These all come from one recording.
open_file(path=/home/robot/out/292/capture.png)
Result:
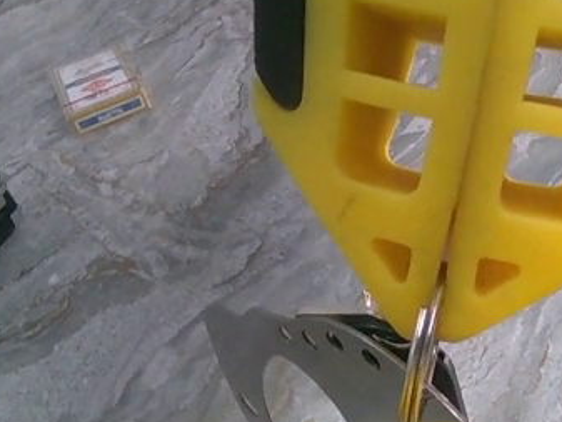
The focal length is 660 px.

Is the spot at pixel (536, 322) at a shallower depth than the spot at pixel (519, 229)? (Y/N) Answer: N.
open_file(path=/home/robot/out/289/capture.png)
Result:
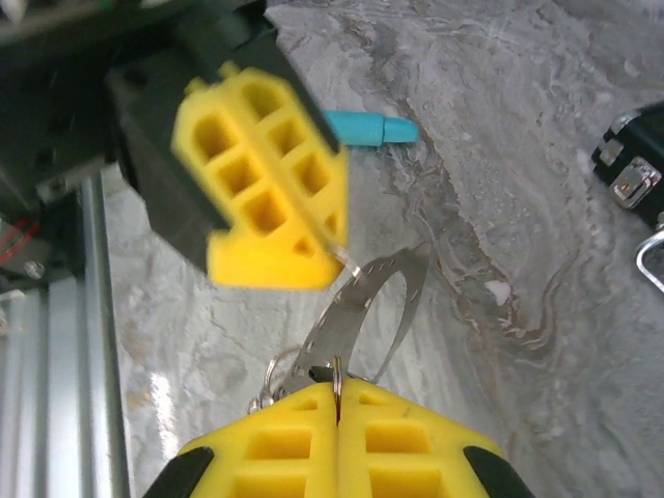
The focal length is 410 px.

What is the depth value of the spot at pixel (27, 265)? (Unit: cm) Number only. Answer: 33
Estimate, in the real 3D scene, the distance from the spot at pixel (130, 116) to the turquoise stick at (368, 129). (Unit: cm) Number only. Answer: 32
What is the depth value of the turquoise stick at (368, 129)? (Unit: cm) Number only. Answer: 39
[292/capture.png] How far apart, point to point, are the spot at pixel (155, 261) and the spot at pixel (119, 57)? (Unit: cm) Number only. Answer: 23
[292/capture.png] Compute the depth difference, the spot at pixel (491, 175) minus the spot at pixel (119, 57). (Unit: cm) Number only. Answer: -48
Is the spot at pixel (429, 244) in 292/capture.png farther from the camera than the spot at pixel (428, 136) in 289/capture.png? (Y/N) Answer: N.
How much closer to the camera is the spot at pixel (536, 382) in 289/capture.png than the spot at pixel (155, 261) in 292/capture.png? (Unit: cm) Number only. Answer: 12
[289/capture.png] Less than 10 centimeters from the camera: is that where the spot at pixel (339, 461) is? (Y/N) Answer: Y.
